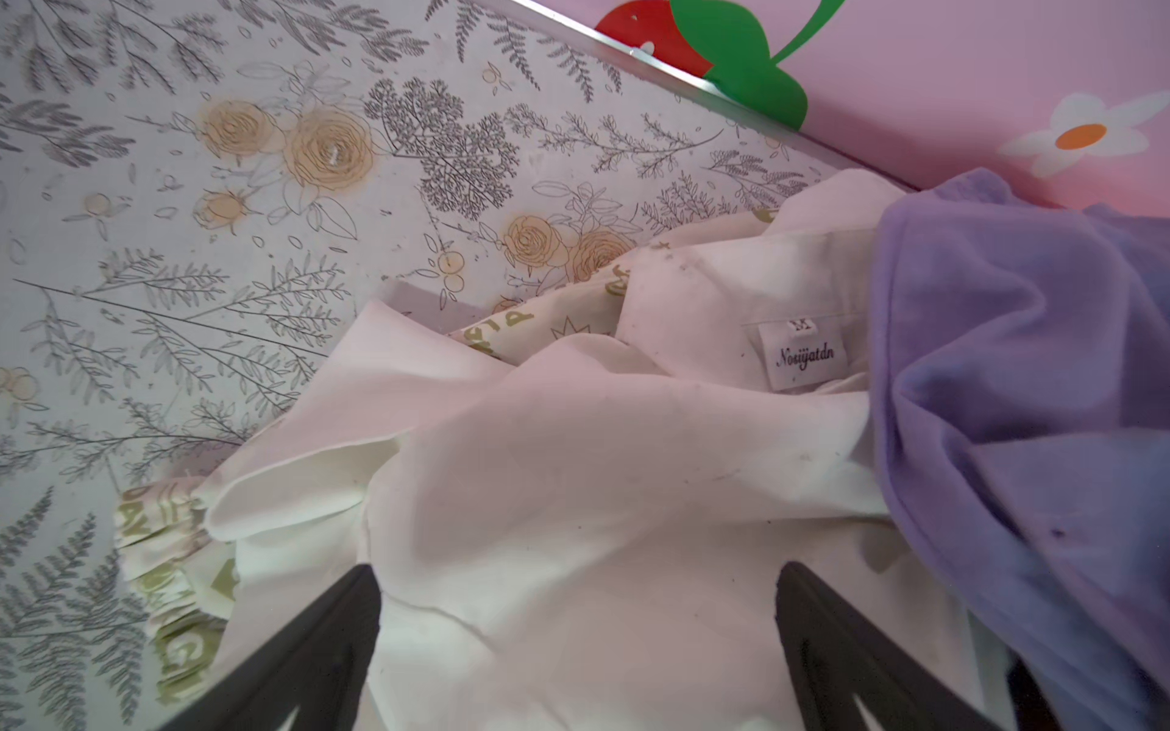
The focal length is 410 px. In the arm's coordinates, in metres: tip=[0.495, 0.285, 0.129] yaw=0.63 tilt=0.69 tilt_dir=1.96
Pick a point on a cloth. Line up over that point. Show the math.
Cloth: pixel (1021, 331)
Spot straight below the gripper: (530, 514)
Error right in the picture ≈ 0.118 m
Error up in the picture ≈ 0.057 m
Picture right, in the arm's axes = (cos(yaw), sin(yaw)) = (cos(0.63), sin(0.63)) = (0.808, 0.589)
Picture up, in the arm's axes = (-sin(yaw), cos(yaw)) = (-0.589, 0.808)
Move = error right × picture right + error up × picture up = 0.118 × (0.808, 0.589) + 0.057 × (-0.589, 0.808) = (0.062, 0.116) m
Target = tip + move = (0.495, 0.285) + (0.062, 0.116) = (0.557, 0.401) m
Distance to move = √(0.062² + 0.116²) = 0.132 m
Already lined up (within 0.02 m)? 0.132 ≥ 0.02, so no
